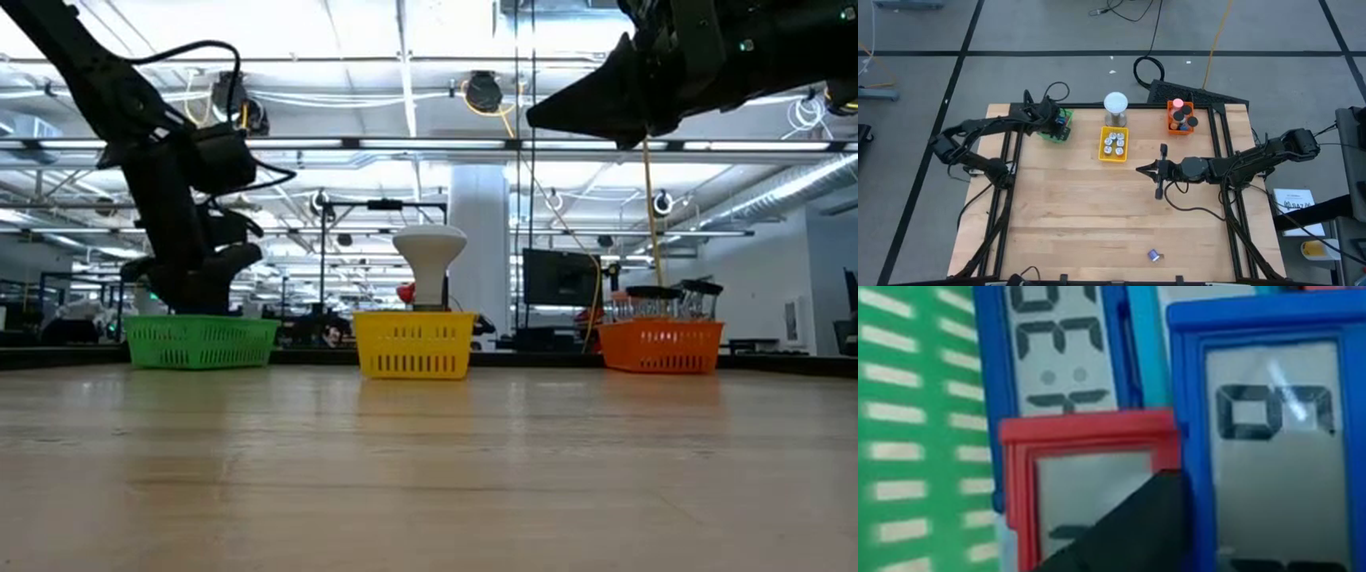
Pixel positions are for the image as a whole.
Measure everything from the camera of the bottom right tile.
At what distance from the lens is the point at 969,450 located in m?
0.139

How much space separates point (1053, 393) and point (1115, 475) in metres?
0.027

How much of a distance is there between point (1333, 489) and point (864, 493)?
77 mm

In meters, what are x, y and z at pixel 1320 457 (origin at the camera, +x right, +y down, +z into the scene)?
(0.033, 0.005, 0.096)

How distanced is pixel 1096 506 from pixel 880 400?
0.043 meters

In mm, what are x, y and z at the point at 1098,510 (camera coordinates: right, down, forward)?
(-2, 15, 119)

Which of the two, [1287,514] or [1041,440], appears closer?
[1287,514]

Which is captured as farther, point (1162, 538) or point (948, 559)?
point (948, 559)

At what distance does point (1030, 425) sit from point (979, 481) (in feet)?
0.085

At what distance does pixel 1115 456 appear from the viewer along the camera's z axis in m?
0.119

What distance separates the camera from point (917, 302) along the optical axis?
13.3 cm

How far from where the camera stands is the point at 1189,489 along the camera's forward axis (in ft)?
0.332

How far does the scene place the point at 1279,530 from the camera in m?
0.097

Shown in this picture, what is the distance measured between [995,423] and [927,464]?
0.054ft

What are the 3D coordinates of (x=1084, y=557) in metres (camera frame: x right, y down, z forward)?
(-0.003, 0.015, 0.076)

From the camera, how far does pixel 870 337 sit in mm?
120

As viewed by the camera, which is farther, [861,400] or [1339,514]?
[861,400]

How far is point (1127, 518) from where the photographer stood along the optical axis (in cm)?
8.7

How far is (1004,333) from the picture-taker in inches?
5.47

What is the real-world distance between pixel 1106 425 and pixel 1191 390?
0.074ft

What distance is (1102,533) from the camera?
0.082 meters
